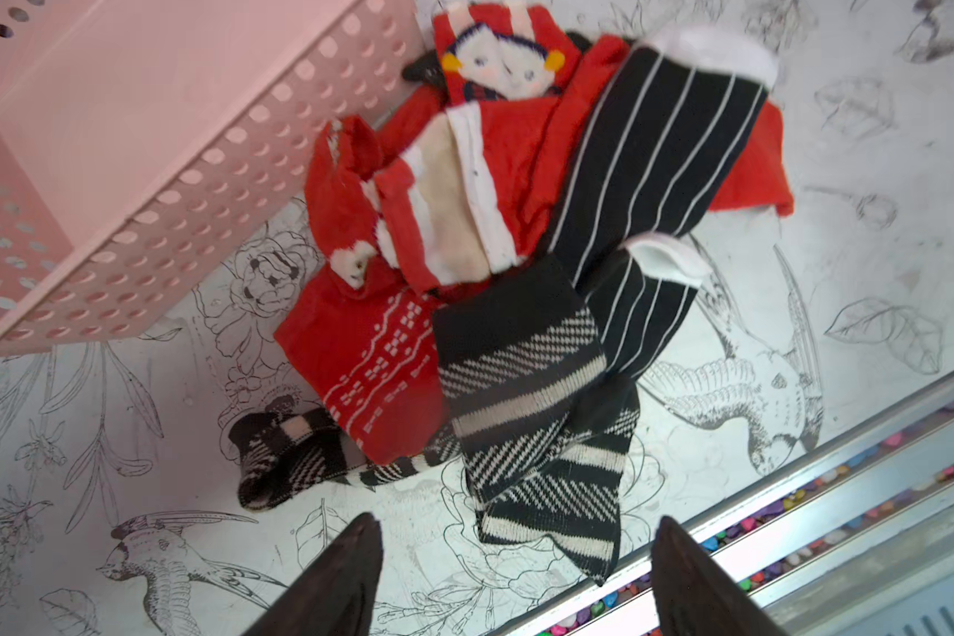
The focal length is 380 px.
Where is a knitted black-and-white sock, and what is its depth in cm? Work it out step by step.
Location: (675, 114)
Edges: (590, 119), (715, 192)
Span in pixels = √((715 − 590)² + (192 − 119)²) = 145 px
Physical span ≈ 6.9 cm
Distance from the camera = focal length × physical span / span in pixels = 380 × 6.9 / 145 = 18.1 cm
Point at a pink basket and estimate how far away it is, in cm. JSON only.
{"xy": [168, 103], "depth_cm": 25.4}
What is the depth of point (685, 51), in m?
0.170
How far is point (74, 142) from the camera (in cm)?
25.9
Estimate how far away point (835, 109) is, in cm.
22.7
